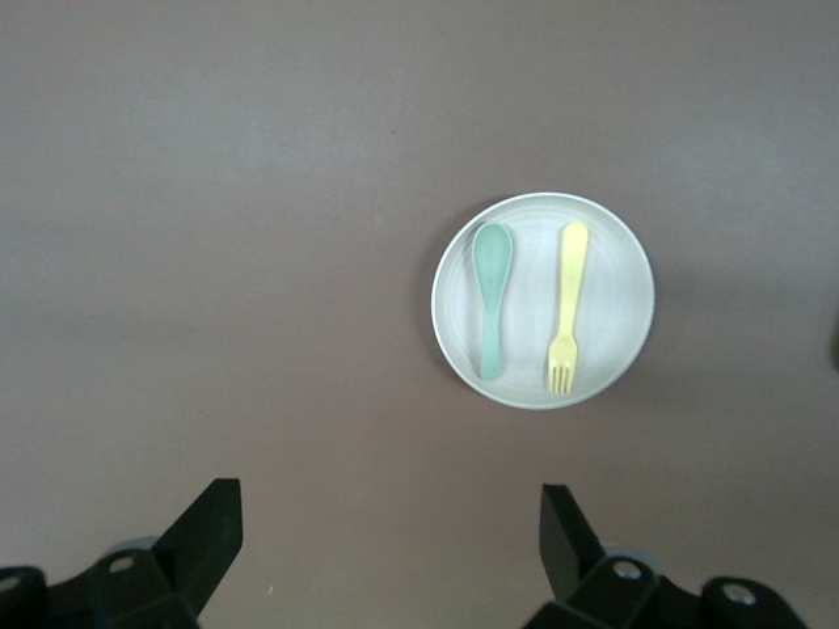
Quick check: is the pale speckled plate at (531, 316) within 10 inches of the fingertips on the gripper, as the crow flies? Return a boolean.
Answer:
False
Quick check: is the yellow fork at (570, 299) left or right of the hand in the frame?
Answer:
Right
Would the fingertips stop short of the yellow fork at (570, 299) with the gripper advancing 20 inches? Return a boolean.
Answer:
False
Would advancing the gripper 30 inches along its pointing direction carry the fingertips beyond the point level with the grey-green spoon at (492, 296)? Return a boolean.
Answer:
True
